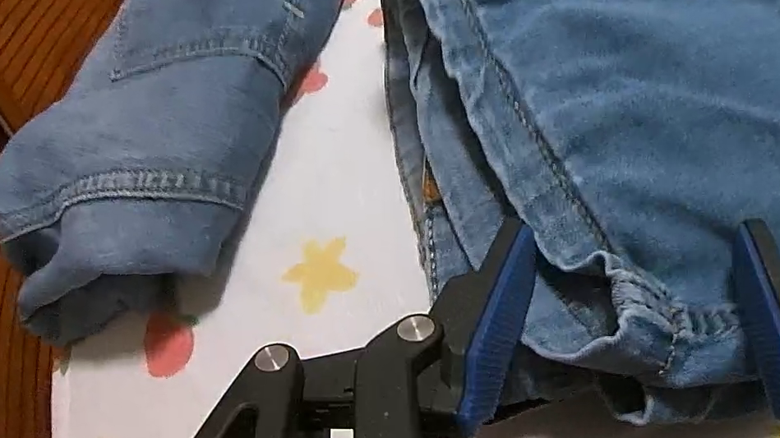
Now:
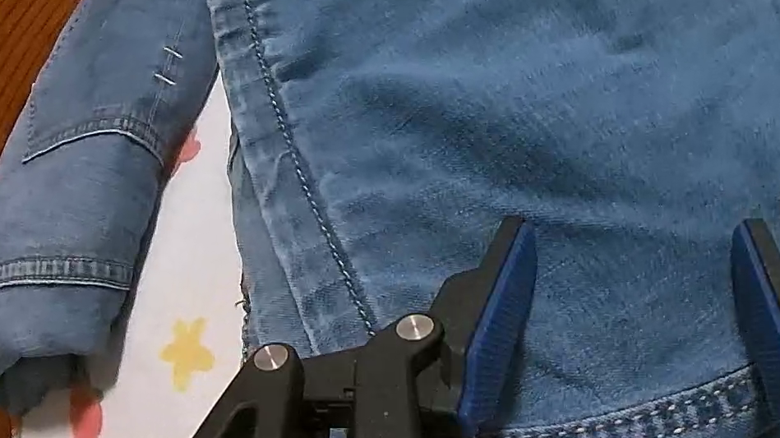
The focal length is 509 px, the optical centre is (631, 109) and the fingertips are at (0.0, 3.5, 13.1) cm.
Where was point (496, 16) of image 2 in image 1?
out of view
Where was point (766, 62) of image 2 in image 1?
out of view
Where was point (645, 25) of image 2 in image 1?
out of view
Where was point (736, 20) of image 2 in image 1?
out of view
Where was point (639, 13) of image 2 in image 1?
out of view
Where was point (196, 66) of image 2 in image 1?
[322, 3]
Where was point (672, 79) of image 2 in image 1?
out of view
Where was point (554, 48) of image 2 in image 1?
[736, 7]
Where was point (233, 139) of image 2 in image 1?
[419, 52]
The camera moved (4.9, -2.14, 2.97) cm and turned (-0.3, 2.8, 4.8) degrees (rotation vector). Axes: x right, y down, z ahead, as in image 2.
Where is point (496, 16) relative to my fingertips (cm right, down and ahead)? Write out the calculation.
Match in image 1: out of view, so can't triangulate
Estimated depth: about 15.0 cm
Right of the camera: about -4.2 cm
Down from the camera: about -2.8 cm
From the fingertips = (right, down, depth) - fingertips = (-4.2, -2.8, 15.0) - (0.0, 3.5, 13.1) = (-4.2, -6.3, 1.9) cm
Would closing now pinch that exact spot? no
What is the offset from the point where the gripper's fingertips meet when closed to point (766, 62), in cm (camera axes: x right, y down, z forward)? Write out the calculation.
Match in image 1: out of view, so can't triangulate
Estimated depth: about 15.3 cm
Right of the camera: about 4.2 cm
Down from the camera: about -1.5 cm
From the fingertips = (right, down, depth) - fingertips = (4.2, -1.5, 15.3) - (0.0, 3.5, 13.1) = (4.2, -5.0, 2.2) cm
Would closing now pinch that exact spot? no
